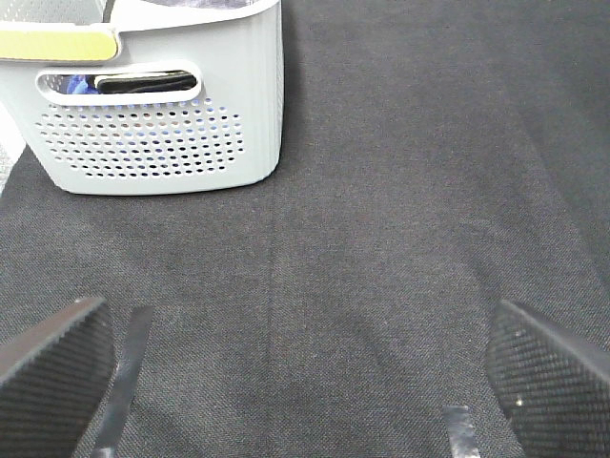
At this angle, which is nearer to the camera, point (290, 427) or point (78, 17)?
point (290, 427)

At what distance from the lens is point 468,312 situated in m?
0.371

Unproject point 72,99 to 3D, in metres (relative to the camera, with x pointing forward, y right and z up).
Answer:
(0.365, -0.177, 0.083)

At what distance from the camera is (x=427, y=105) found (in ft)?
1.747

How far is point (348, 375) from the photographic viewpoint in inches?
13.59

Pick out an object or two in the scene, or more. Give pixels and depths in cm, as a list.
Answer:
- yellow strip (58, 43): 32.3 cm

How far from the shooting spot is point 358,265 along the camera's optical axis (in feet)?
1.323

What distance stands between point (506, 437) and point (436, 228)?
0.569ft

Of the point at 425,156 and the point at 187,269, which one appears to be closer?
the point at 187,269

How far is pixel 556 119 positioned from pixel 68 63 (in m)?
0.470

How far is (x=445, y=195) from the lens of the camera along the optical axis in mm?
448

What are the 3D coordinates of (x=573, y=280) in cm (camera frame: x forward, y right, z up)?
(38.5, 21.9, -5.8)

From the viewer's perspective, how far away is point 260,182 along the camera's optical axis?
471 mm

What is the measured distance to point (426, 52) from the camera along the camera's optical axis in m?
0.597

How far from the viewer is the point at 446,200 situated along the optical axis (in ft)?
1.457

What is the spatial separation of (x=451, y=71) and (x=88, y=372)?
0.556 m

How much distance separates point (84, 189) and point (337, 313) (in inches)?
10.69
